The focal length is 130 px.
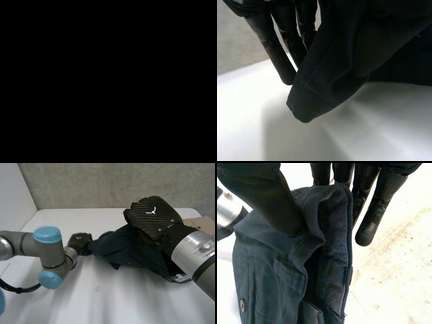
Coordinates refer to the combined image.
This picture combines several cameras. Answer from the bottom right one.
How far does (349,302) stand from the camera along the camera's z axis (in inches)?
25.78

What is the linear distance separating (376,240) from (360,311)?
37.8cm

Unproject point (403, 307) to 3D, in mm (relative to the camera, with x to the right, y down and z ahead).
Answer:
(366, 300, 601)

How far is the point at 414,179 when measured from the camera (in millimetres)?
656

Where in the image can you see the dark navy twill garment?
[327,247]

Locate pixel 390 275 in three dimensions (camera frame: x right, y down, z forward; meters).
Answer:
(0.333, 0.165, 0.649)

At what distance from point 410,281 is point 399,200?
0.40 meters

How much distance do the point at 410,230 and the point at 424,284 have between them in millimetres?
252

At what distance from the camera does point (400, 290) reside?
61.8cm

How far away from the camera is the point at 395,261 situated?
0.65 meters

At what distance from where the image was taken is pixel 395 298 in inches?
24.50

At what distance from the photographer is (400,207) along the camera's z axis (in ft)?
2.21

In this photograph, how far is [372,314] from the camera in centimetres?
66.4

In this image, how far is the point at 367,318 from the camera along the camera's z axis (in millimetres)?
656

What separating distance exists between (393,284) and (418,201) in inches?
16.65
